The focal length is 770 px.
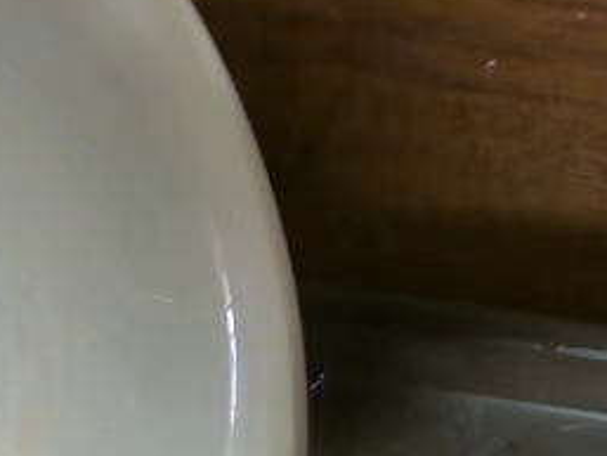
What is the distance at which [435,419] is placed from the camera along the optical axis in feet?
0.412

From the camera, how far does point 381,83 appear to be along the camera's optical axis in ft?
0.429

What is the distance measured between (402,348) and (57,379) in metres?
0.055

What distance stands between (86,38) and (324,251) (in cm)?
5.0

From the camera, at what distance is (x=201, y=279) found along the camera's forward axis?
0.110 meters

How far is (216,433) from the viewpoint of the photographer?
0.109 meters

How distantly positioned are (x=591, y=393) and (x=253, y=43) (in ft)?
0.265

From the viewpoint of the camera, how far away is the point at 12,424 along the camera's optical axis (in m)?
0.115

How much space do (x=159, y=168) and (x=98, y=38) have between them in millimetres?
21

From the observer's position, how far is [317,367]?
0.128 metres

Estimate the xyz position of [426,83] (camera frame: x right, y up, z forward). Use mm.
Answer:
(20, 24, 130)

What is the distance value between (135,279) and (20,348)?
0.022 meters

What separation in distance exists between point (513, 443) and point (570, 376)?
0.046ft

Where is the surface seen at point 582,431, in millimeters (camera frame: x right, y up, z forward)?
(45, -33, 122)

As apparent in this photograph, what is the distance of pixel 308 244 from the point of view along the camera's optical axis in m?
0.131

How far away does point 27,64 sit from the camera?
0.112 m

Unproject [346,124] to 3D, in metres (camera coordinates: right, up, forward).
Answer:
(0.007, 0.017, 0.131)

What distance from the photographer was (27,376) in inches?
4.51
